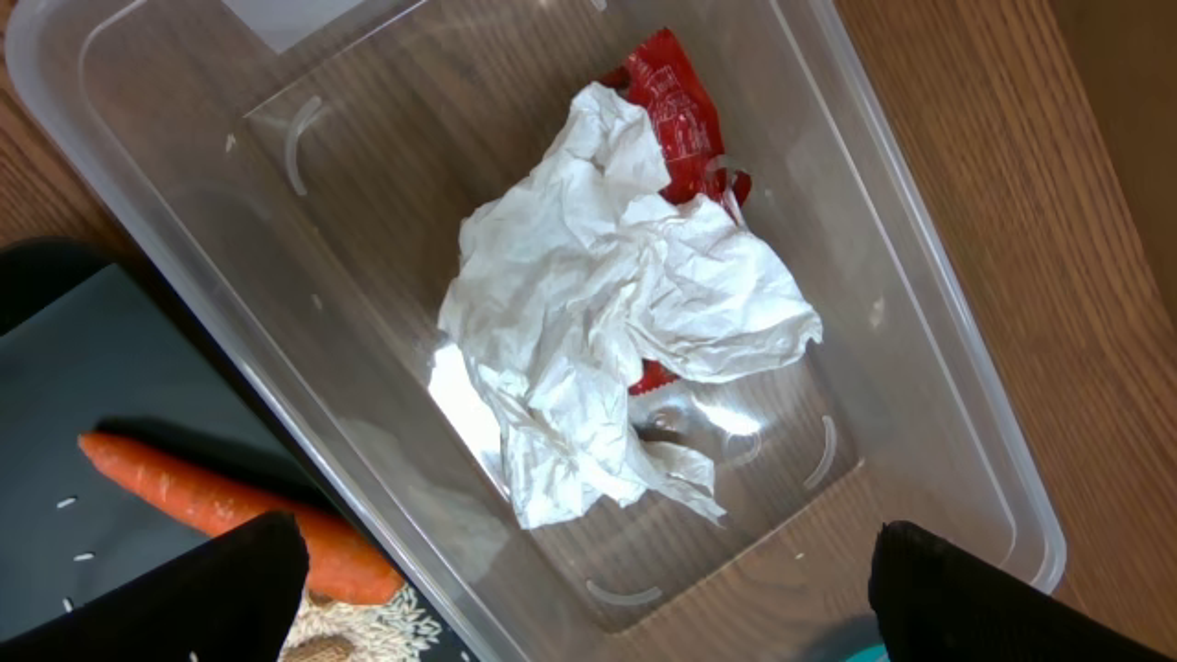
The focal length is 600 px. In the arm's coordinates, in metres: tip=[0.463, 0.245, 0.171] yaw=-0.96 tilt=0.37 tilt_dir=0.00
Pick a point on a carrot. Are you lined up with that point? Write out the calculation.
Carrot: at (197, 497)
Spot straight below the gripper: (512, 366)
Gap right in the image ≈ -0.120 m
Gap up in the image ≈ -0.051 m
Image right, in the arm's axes = (cos(yaw), sin(yaw)) = (cos(-0.96), sin(-0.96)) = (0.574, -0.819)
Image up, in the arm's axes = (-sin(yaw), cos(yaw)) = (0.819, 0.574)
Move = gap right × image right + gap up × image up = -0.120 × (0.574, -0.819) + (-0.051) × (0.819, 0.574) = (-0.111, 0.069) m
Target = tip + move = (0.463, 0.245) + (-0.111, 0.069) = (0.352, 0.314) m
Distance to move = √((-0.111)² + 0.069²) = 0.131 m
Lined up (within 0.02 m)? 0.131 ≥ 0.02, so no
